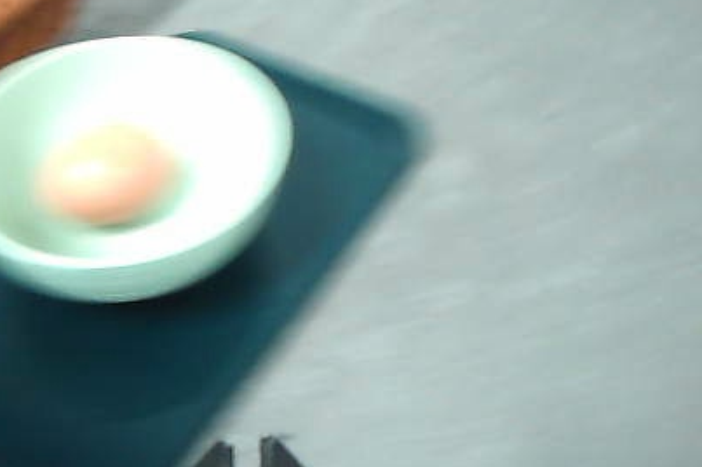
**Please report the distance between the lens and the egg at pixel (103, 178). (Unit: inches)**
The camera is 13.4 in from the egg at pixel (103, 178).

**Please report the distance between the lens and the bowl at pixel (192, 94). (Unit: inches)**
The camera is 14.1 in from the bowl at pixel (192, 94).

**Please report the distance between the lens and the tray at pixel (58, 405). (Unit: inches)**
The camera is 12.2 in from the tray at pixel (58, 405).

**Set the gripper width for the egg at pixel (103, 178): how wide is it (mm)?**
roughly 62 mm

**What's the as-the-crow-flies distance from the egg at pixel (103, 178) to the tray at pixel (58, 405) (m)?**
I'd say 0.098 m.

